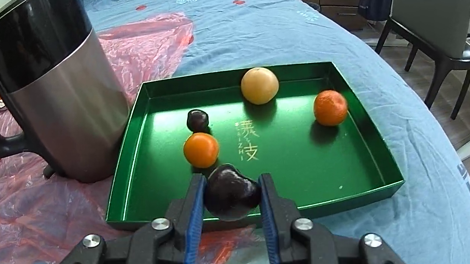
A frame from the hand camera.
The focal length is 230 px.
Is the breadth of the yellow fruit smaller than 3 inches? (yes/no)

Yes.

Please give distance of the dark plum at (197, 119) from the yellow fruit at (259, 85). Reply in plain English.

Straight-line distance, the dark plum to the yellow fruit: 3.6 inches.

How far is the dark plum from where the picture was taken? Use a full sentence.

The distance from the camera to the dark plum is 11.1 inches.

